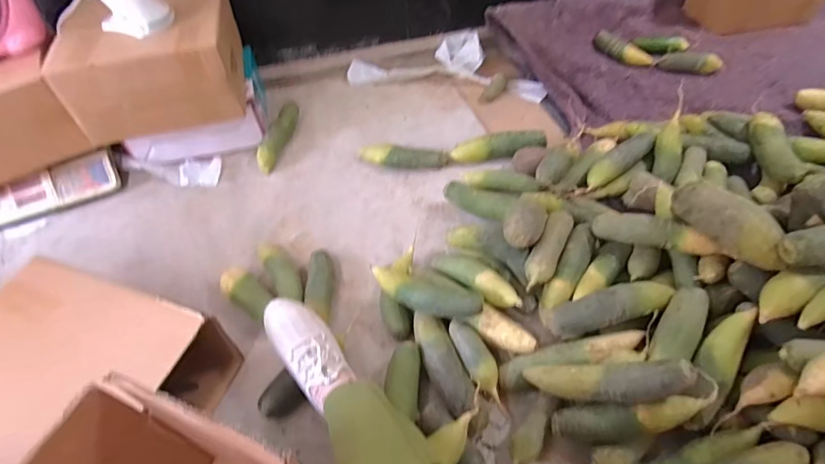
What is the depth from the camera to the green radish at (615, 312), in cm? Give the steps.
Edge pixels: (546, 327), (672, 287)
Real size across the view ≈ 22.9 cm
Size in pixels = sqrt((672 - 546)^2 + (327 - 287)^2) = 132 px
Focal length ≈ 440 px
Depth = focal length * real size / size in pixels = 440 * 22.9 / 132 = 76.3 cm
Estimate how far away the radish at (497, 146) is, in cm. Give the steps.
Edge pixels: (449, 155), (546, 136)
Real size across the view ≈ 25.0 cm
Size in pixels = sqrt((546 - 449)^2 + (155 - 136)^2) = 99 px
Depth = focal length * real size / size in pixels = 440 * 25.0 / 99 = 111.1 cm
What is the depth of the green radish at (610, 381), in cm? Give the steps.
Edge pixels: (530, 383), (698, 375)
Real size across the view ≈ 25.4 cm
Size in pixels = sqrt((698 - 530)^2 + (383 - 375)^2) = 168 px
Depth = focal length * real size / size in pixels = 440 * 25.4 / 168 = 66.5 cm
